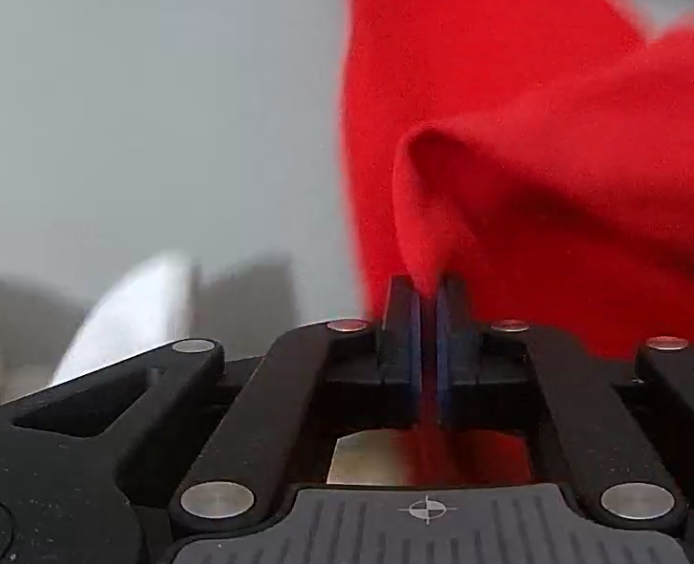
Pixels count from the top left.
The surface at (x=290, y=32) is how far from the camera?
251 mm.

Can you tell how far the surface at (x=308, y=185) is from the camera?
214 mm.

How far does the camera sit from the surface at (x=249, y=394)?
87 mm.

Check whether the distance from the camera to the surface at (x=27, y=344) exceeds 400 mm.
No.

